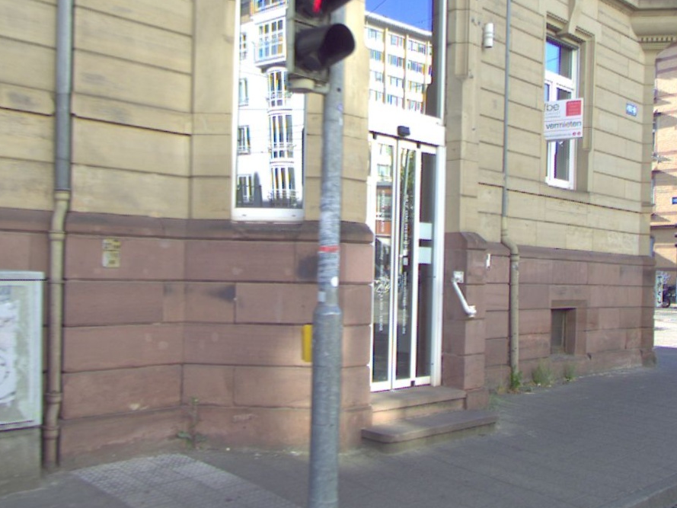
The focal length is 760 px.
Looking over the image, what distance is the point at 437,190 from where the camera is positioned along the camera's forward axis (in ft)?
23.8

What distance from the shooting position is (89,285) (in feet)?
17.3

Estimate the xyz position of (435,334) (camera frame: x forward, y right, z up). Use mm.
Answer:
(7279, 901, -741)

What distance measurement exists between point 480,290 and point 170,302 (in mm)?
3003

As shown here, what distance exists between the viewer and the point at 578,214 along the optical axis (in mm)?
10961

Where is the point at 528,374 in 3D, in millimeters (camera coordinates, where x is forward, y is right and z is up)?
(9806, 2374, -1468)

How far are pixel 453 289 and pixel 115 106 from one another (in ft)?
11.5

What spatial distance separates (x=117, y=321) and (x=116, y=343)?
167 millimetres

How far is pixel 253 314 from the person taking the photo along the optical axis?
5.90 metres

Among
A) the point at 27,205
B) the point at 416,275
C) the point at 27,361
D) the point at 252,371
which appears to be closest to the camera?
the point at 27,361

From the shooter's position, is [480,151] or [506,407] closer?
[480,151]

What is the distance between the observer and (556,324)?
10980mm

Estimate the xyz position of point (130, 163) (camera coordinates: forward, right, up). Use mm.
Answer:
(5614, -1574, 660)

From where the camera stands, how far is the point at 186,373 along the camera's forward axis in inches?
230

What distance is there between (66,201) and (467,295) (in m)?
3.74

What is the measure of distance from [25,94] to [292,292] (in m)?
2.41

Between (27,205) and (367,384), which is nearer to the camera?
(27,205)

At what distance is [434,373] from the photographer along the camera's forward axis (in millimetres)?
7284

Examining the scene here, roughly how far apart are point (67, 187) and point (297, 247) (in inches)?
70.5

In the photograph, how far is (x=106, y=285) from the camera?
17.6 feet

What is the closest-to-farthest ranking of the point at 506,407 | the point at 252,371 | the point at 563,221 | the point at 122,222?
the point at 122,222
the point at 252,371
the point at 506,407
the point at 563,221

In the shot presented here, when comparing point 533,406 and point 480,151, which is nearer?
point 480,151

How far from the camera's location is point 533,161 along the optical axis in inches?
397
